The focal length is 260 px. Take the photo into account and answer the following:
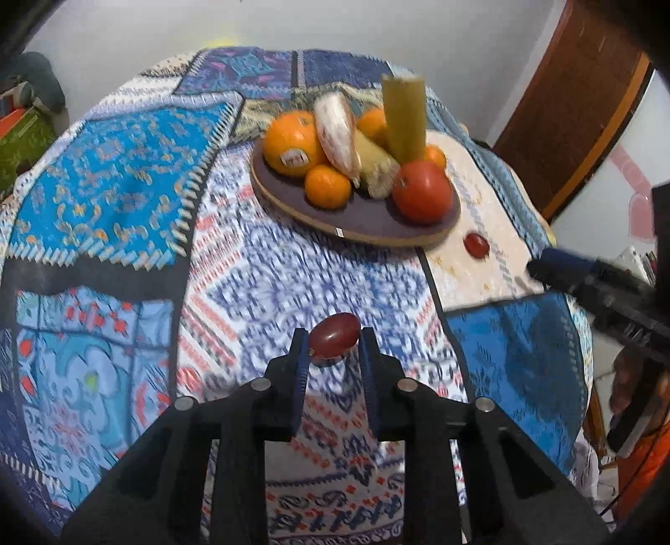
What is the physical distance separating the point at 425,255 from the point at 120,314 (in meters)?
0.22

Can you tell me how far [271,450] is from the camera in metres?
0.10

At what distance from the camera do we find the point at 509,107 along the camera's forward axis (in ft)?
4.66

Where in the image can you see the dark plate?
(369, 229)

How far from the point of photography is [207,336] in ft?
0.42

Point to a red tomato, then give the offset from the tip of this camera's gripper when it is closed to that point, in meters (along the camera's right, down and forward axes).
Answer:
(423, 191), offset (0.064, -0.092, 0.043)

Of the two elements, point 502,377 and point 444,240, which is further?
point 444,240

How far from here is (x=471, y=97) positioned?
53.30 inches

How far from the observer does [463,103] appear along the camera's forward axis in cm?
139.7

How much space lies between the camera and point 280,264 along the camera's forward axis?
0.16 metres

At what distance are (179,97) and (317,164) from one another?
0.29 meters

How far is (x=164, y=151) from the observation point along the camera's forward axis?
0.20m

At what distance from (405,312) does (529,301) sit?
150 mm

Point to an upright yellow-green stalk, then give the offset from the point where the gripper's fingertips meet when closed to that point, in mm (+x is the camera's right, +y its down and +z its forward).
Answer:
[405, 120], offset (53, -150, 38)

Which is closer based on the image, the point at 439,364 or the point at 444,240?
the point at 439,364

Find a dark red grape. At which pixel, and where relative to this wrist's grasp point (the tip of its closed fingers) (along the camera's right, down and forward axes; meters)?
(335,336), offset (0.000, -0.004, -0.013)

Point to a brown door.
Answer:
(574, 105)

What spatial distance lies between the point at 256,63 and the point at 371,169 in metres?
0.41

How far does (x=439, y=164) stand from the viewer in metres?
0.22

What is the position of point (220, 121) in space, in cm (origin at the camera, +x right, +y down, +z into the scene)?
(-14.0, -18.0, 25.1)

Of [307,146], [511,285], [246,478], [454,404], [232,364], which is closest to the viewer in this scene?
[246,478]

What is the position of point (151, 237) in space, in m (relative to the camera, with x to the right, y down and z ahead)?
(-0.136, -0.024, 0.153)
